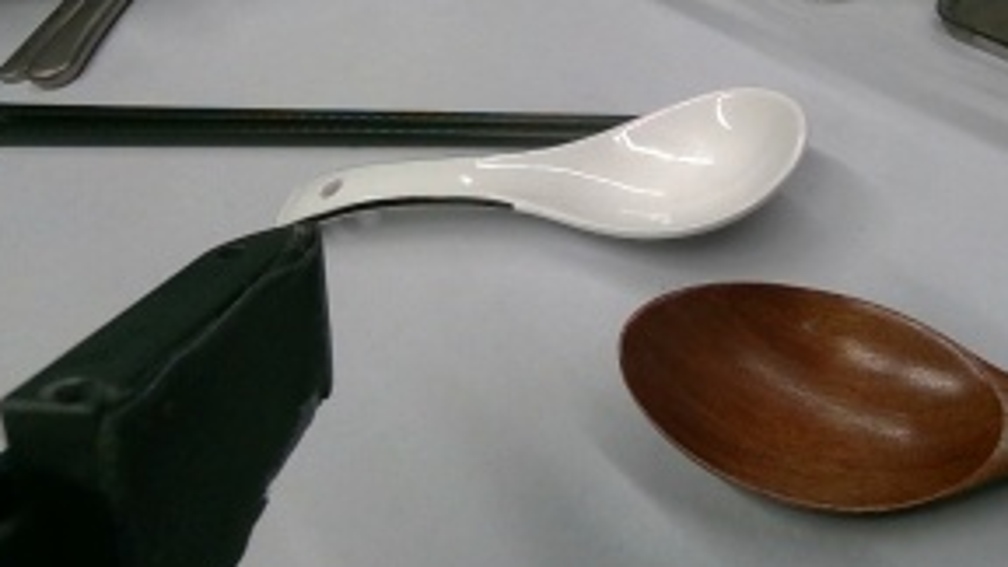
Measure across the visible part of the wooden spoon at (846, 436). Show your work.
Actual size ~ 3.8 cm
Opposite edges: (832, 511), (874, 302)
Size in the image = sqrt((874 - 832)**2 + (511 - 302)**2) = 213 px
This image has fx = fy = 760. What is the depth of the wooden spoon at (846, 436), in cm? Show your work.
Depth = focal length * actual size / size in the image = 760 * 3.8 / 213 = 13.6 cm
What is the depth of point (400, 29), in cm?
25.6
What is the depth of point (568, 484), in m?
0.139
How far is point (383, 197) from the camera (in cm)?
18.2
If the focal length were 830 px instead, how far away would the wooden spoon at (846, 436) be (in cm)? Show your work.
Depth = focal length * actual size / size in the image = 830 * 3.8 / 213 = 14.8 cm
